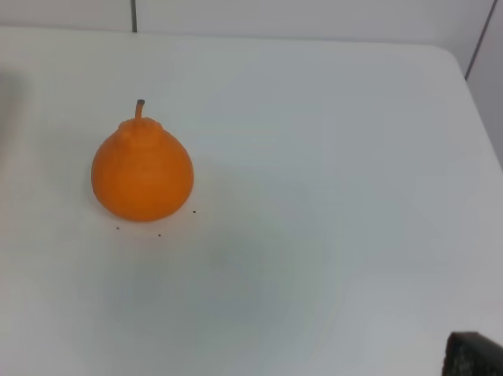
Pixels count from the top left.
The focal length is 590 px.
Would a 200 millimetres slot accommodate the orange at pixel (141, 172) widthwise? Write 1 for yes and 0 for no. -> 1
